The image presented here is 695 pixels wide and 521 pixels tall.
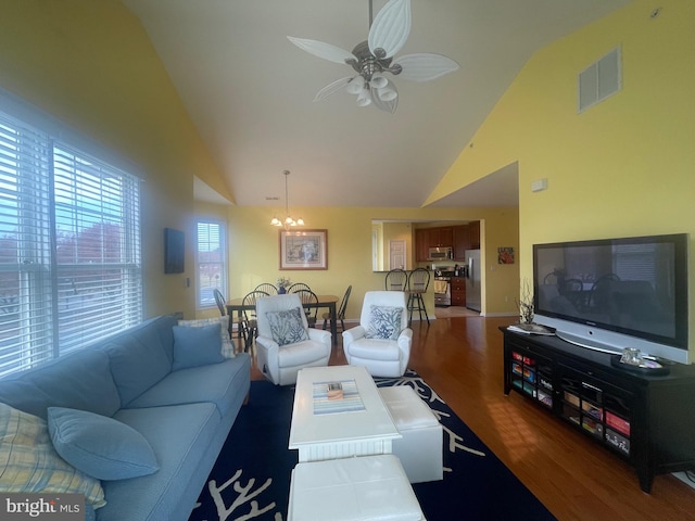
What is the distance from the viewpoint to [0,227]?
4.59 feet

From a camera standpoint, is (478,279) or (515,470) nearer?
(515,470)

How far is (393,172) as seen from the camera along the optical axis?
4734 mm

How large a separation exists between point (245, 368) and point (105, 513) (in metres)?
1.44

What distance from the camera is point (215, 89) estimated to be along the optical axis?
10.2ft

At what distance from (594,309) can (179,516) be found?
2859mm

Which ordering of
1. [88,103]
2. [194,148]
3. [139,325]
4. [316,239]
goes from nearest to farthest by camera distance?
1. [88,103]
2. [139,325]
3. [194,148]
4. [316,239]

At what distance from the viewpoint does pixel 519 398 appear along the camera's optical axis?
2.56 meters

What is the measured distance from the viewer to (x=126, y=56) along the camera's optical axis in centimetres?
229

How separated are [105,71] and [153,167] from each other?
0.82 m

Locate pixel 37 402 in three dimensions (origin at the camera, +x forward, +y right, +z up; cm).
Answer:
(118, -132, -60)

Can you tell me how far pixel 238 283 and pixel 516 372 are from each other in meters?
4.94

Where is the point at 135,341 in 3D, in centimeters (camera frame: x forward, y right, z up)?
(194, -149, -57)

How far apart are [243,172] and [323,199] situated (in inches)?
61.7

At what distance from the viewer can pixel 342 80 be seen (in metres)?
2.04

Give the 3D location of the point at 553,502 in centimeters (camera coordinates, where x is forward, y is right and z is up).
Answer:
(151, 112, -131)

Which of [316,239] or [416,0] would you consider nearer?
[416,0]

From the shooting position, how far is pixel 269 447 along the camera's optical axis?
1.96 m

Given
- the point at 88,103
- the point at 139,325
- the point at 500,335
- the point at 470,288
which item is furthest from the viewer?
the point at 470,288

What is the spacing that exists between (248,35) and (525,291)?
12.3 feet

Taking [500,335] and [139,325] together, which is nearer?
[139,325]

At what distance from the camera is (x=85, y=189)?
6.37 feet

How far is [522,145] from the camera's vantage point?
306 centimetres
